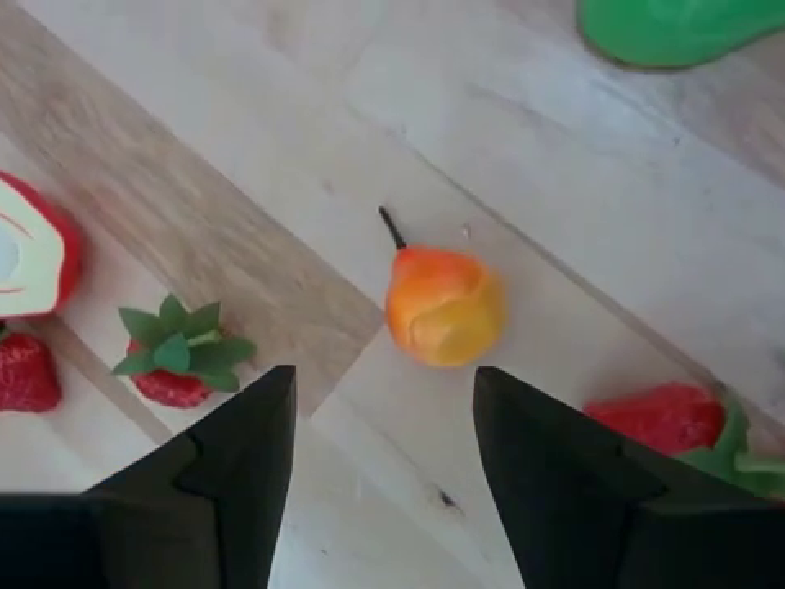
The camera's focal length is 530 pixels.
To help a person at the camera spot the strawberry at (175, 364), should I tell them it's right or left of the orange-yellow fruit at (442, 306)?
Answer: left
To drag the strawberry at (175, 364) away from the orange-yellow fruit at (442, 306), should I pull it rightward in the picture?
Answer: no
